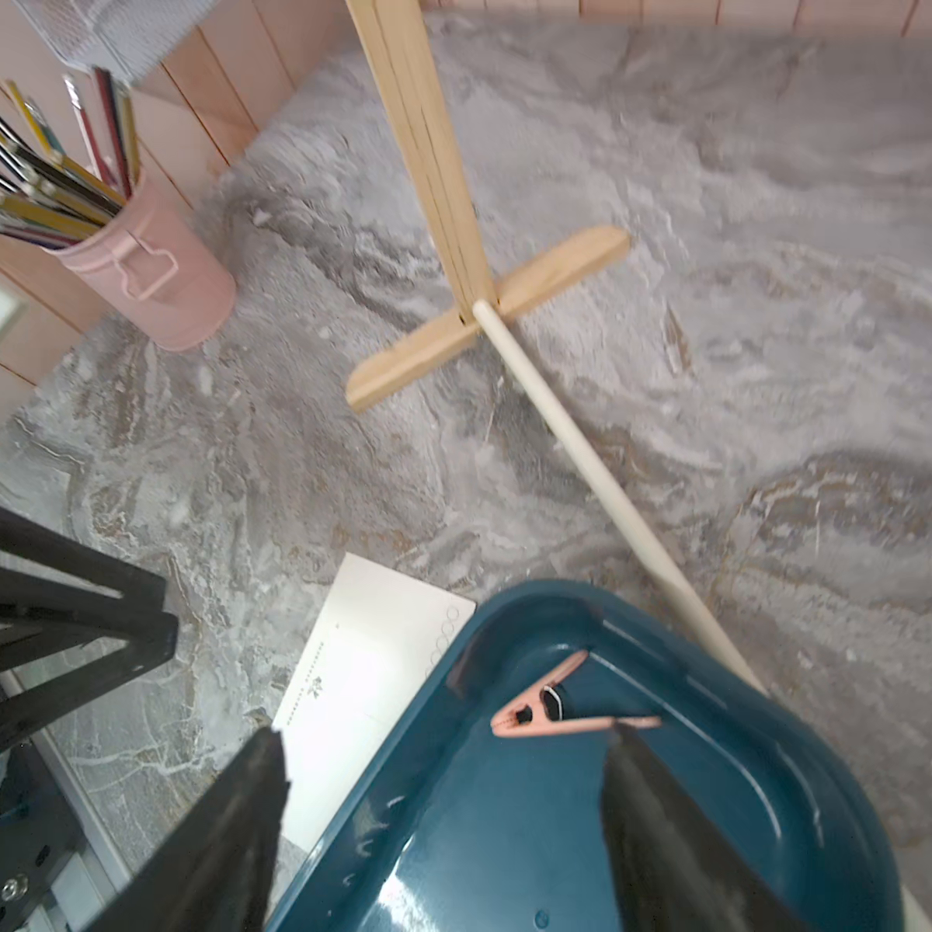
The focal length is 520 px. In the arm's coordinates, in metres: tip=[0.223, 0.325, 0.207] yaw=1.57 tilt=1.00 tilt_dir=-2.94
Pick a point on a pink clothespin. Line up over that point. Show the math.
Pink clothespin: at (531, 716)
Going straight down, the gripper lands at: (564, 764)
Gap right in the image ≈ -0.014 m
Gap up in the image ≈ 0.020 m
Image right, in the arm's axes = (cos(yaw), sin(yaw)) = (cos(1.57), sin(1.57)) = (0.001, 1.000)
Image up, in the arm's axes = (-sin(yaw), cos(yaw)) = (-1.000, 0.001)
Move = gap right × image right + gap up × image up = -0.014 × (0.001, 1.000) + 0.020 × (-1.000, 0.001) = (-0.020, -0.014) m
New position = tip + move = (0.223, 0.325) + (-0.020, -0.014) = (0.203, 0.311) m
Distance to move = √((-0.020)² + (-0.014)²) = 0.024 m
Already lined up (within 0.02 m)? 0.024 ≥ 0.02, so no
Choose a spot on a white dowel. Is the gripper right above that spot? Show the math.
White dowel: at (619, 506)
Going straight down, the gripper lands at: (564, 764)
Gap right in the image ≈ 0.042 m
Gap up in the image ≈ 0.113 m
Image right, in the arm's axes = (cos(yaw), sin(yaw)) = (cos(1.57), sin(1.57)) = (0.001, 1.000)
Image up, in the arm's axes = (-sin(yaw), cos(yaw)) = (-1.000, 0.001)
Move = gap right × image right + gap up × image up = 0.042 × (0.001, 1.000) + 0.113 × (-1.000, 0.001) = (-0.113, 0.042) m
New position = tip + move = (0.223, 0.325) + (-0.113, 0.042) = (0.110, 0.367) m
Distance to move = √((-0.113)² + 0.042²) = 0.121 m
Lined up (within 0.02 m)? 0.121 ≥ 0.02, so no
